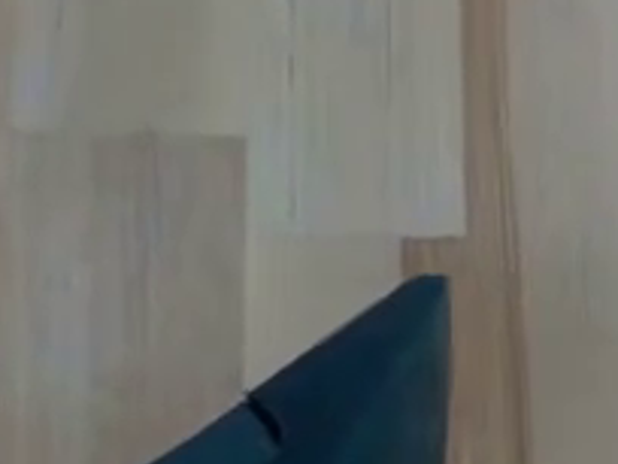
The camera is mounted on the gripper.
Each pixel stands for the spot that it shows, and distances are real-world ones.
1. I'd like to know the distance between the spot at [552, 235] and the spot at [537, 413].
Around 1.4 inches
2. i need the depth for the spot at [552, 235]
Around 8.0 inches
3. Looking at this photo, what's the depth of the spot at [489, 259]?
Around 7.9 inches
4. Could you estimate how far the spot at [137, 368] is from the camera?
Around 7.7 inches
